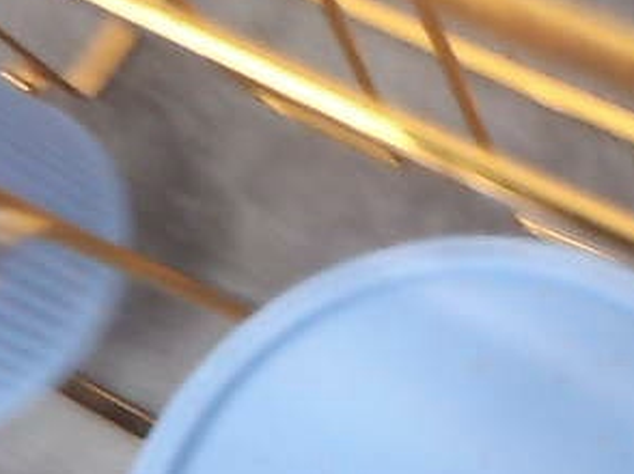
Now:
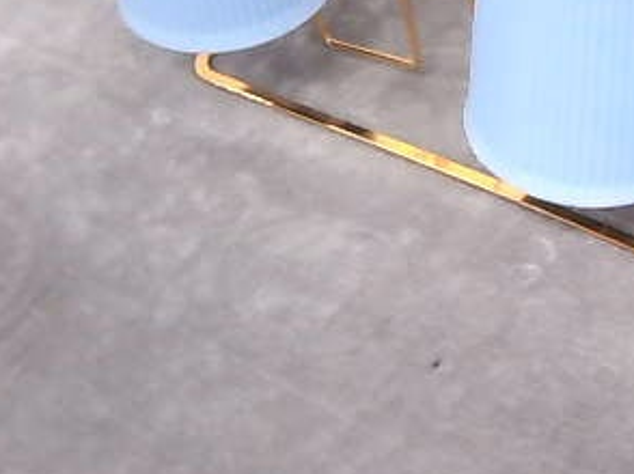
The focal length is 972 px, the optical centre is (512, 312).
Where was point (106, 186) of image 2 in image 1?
out of view
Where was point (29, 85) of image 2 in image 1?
out of view
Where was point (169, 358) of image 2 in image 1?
out of view
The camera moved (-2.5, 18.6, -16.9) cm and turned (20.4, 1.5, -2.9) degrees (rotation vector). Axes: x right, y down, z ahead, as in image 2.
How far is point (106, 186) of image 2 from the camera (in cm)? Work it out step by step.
In image 1: out of view, so can't triangulate
Estimated depth ≈ 37.6 cm
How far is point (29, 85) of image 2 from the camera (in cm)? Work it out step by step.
In image 1: out of view, so can't triangulate
Estimated depth ≈ 41.3 cm
